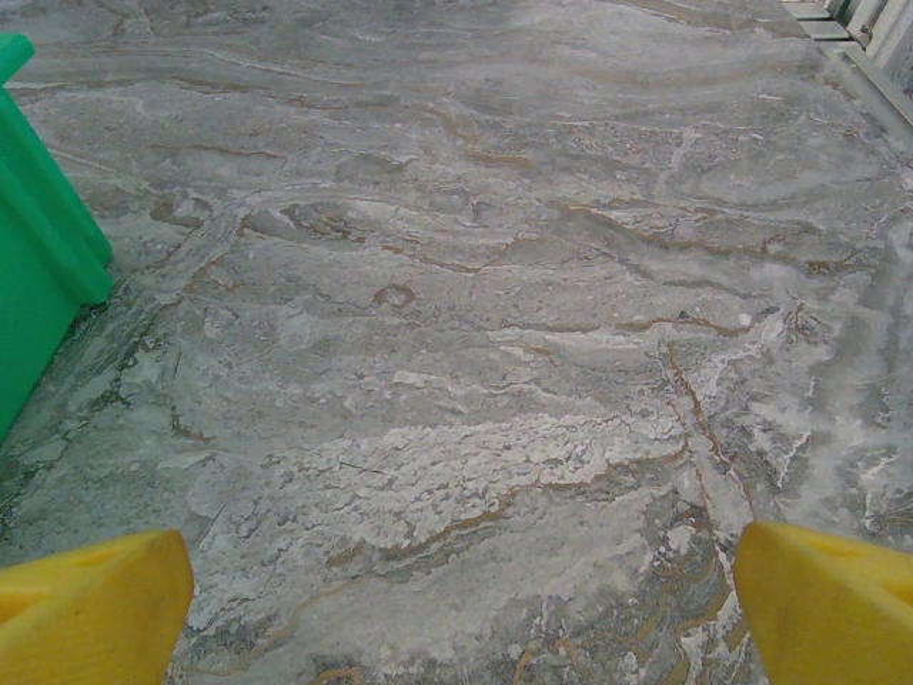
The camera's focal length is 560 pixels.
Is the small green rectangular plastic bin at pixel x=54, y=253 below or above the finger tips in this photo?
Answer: Above.
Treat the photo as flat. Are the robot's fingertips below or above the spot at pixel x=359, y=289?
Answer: Below.
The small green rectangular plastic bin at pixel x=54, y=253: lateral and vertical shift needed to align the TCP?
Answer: Left: 12.7 cm / up: 2.4 cm.
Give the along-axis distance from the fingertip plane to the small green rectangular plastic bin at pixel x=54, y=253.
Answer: 9.9 cm.
